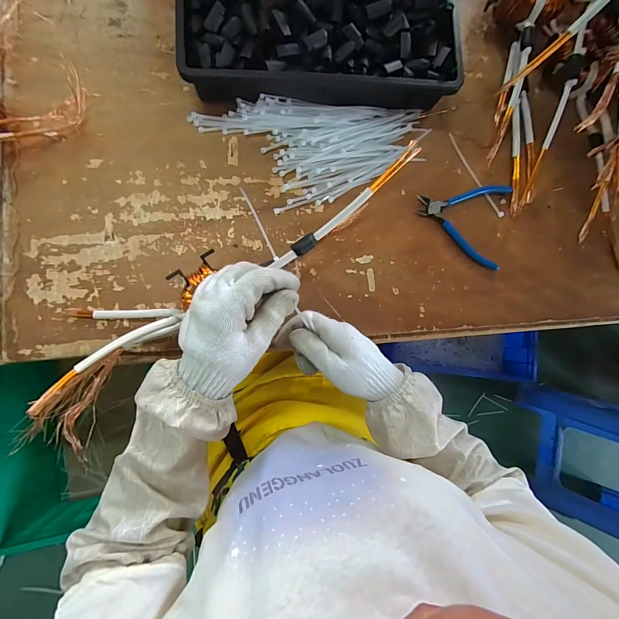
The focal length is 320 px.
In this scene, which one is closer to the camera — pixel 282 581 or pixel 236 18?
pixel 282 581

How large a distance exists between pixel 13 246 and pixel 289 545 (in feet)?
1.529

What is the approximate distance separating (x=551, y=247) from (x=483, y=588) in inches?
18.52

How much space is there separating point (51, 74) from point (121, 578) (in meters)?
0.598

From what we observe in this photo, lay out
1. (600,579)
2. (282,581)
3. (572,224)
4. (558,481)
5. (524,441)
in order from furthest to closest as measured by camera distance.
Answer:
(524,441), (558,481), (572,224), (600,579), (282,581)

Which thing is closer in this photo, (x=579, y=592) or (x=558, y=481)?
(x=579, y=592)

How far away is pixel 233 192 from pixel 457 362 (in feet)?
3.486

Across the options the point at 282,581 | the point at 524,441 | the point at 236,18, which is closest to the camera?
the point at 282,581

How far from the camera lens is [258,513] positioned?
0.788 ft

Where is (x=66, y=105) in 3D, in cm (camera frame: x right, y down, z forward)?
(-30.8, -25.9, 40.7)

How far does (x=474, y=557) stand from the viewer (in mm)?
212

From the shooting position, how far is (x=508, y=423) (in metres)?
1.269

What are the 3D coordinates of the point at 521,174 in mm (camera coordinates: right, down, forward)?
(320, -204, 483)

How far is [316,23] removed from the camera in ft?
1.347

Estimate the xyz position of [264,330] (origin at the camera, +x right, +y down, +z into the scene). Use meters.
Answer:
(-0.039, 0.018, 0.282)

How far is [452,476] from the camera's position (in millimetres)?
362

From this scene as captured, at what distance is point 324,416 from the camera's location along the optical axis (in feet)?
1.580

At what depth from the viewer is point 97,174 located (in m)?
0.422

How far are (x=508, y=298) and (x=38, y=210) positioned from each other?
0.651 metres

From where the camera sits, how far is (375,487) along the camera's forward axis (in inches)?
9.85

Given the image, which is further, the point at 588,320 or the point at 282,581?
the point at 588,320

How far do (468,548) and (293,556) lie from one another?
118 mm

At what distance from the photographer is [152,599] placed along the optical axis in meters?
0.251
